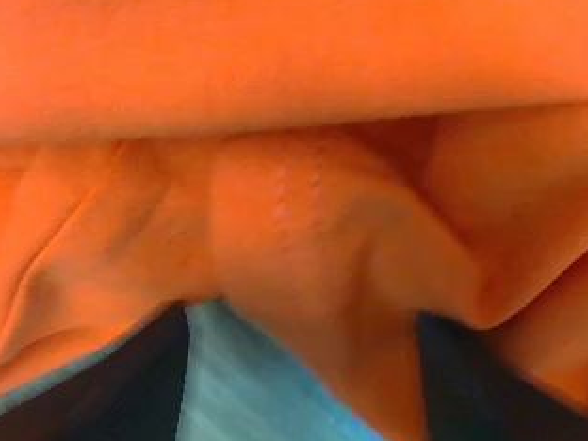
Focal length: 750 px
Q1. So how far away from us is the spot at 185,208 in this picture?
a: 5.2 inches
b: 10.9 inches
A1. a

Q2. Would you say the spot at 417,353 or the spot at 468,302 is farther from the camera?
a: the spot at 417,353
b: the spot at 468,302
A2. a

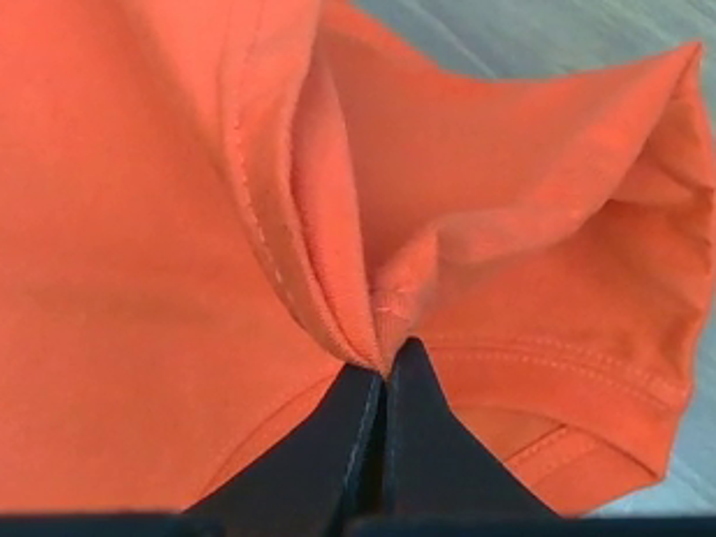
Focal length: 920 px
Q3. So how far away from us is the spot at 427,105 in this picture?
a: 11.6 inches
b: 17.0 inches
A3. a

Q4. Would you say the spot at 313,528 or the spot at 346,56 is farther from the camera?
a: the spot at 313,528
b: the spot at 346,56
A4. b

